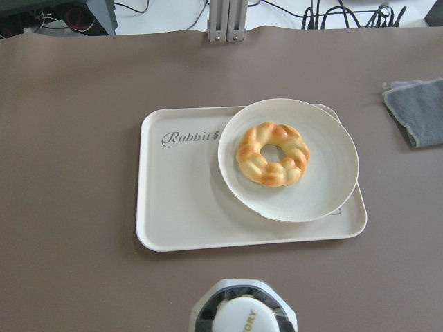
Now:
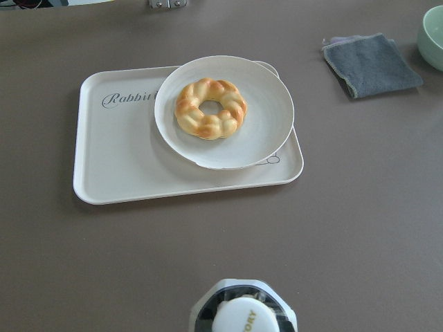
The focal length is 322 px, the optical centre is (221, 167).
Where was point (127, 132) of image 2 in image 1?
[187, 174]
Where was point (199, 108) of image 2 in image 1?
[261, 153]
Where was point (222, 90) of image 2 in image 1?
[285, 136]
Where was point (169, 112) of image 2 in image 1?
[229, 155]
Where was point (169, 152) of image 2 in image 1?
[229, 198]
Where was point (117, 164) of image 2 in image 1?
[178, 208]
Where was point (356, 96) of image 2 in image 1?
[417, 145]
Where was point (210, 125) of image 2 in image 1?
[274, 174]
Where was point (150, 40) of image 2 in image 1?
[208, 76]
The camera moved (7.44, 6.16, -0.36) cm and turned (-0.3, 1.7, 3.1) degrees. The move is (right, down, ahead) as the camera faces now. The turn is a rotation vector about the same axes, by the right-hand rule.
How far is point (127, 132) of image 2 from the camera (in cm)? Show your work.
In image 1: (187, 174)
Lens distortion: small
With the camera's turn undone = (187, 174) rotated by (0.3, -1.7, -3.1) degrees = (178, 174)
Parallax in x = 178 - 127 = 51 px
Pixels from centre = 178 - 221 = -43 px
Depth = (focal length · move right - pixels from centre · move ahead) / parallax = (322 · 7.44 - (-43) · (-0.36)) / 51 = (2395.68 - 15.48) / 51 = 2380.2 / 51 = 46.7 cm
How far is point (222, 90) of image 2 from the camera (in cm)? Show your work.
In image 1: (285, 136)
Lens distortion: small
With the camera's turn undone = (285, 136) rotated by (0.3, -1.7, -3.1) degrees = (273, 131)
Parallax in x = 273 - 222 = 51 px
Pixels from centre = 273 - 221 = 52 px
Depth = (focal length · move right - pixels from centre · move ahead) / parallax = (322 · 7.44 - 52 · (-0.36)) / 51 = (2395.68 - (-18.72)) / 51 = 2414.4 / 51 = 47.3 cm
